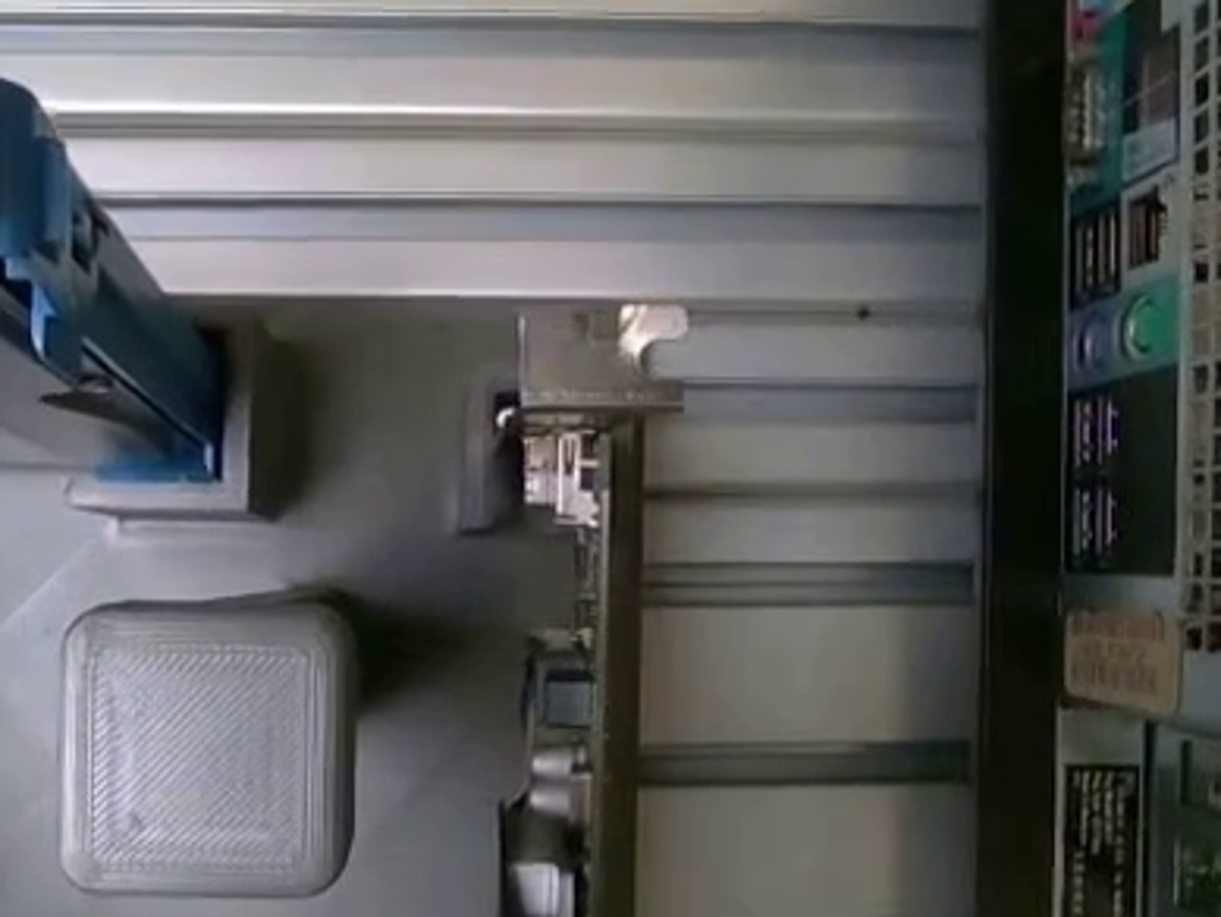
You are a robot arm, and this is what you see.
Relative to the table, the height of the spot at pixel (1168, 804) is 24 mm.
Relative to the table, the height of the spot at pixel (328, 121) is 0 mm.
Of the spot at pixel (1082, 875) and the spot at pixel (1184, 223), the spot at pixel (1082, 875) is lower.
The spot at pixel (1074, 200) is 25 mm above the table.
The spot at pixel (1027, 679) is 20 mm above the table.
